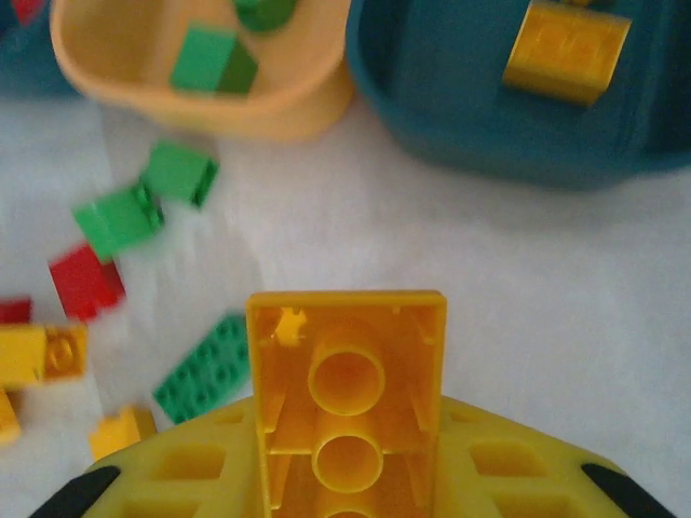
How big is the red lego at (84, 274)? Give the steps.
Actual span ≈ 4.0 cm
Endpoints: (75, 249), (98, 312)
Span in the image = sqrt((98 - 75)^2 + (312 - 249)^2) = 67 px
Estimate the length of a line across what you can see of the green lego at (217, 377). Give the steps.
Actual span ≈ 3.1 cm
Endpoints: (191, 352), (233, 392)
Span in the image = sqrt((233 - 191)^2 + (392 - 352)^2) = 58 px
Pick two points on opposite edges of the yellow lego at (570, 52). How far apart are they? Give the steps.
Actual span ≈ 4.8 cm
Endpoints: (516, 39), (615, 64)
Span in the image = sqrt((615 - 516)^2 + (64 - 39)^2) = 102 px
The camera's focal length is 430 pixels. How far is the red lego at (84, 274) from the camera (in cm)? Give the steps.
Depth = focal length * actual span / span in the image = 430 * 4.0 / 67 = 25.7 cm
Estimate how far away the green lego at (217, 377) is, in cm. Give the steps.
Depth = focal length * actual span / span in the image = 430 * 3.1 / 58 = 23.0 cm
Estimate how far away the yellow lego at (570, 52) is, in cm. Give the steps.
Depth = focal length * actual span / span in the image = 430 * 4.8 / 102 = 20.2 cm
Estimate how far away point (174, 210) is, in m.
0.262
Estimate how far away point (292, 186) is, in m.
0.250
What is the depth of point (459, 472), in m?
0.060
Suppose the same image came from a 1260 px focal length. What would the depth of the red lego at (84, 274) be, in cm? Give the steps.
Depth = focal length * actual span / span in the image = 1260 * 4.0 / 67 = 75.2 cm
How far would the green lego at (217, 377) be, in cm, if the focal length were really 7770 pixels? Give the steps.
Depth = focal length * actual span / span in the image = 7770 * 3.1 / 58 = 415.3 cm
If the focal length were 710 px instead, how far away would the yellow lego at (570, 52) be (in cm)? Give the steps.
Depth = focal length * actual span / span in the image = 710 * 4.8 / 102 = 33.4 cm
